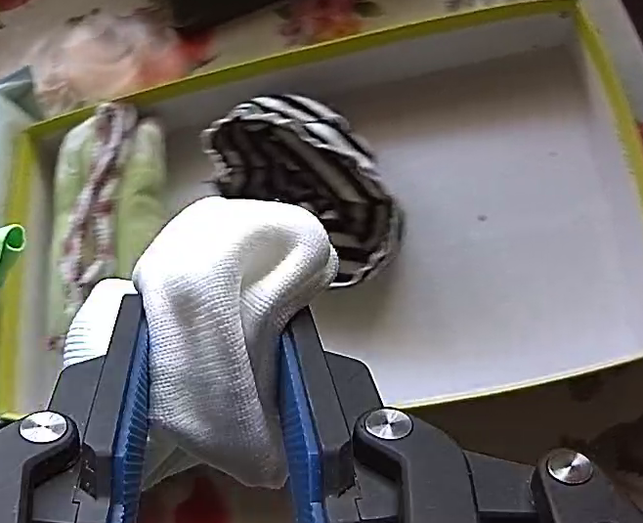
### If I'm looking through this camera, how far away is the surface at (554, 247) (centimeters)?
23.7 centimeters

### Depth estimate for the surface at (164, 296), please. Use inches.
4.3 inches

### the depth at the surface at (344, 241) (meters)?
0.238 meters

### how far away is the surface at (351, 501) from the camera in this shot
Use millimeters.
78 millimeters

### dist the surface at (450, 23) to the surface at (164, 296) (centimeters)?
19.1 centimeters

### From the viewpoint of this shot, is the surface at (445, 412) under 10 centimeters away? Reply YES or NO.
NO

